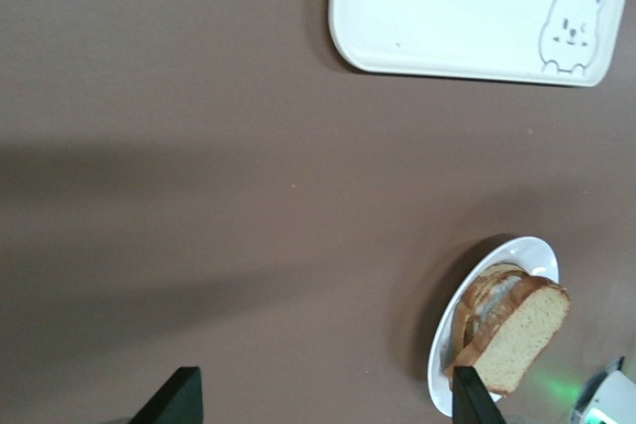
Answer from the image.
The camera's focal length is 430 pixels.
Please say if the plate seen at (438, 374) is on the left or right of the tool.
(A) right (B) left
A
Approach-axis distance from fingertips to the plate seen at (438, 374), please.
(A) 43.1 cm (B) 27.4 cm
B
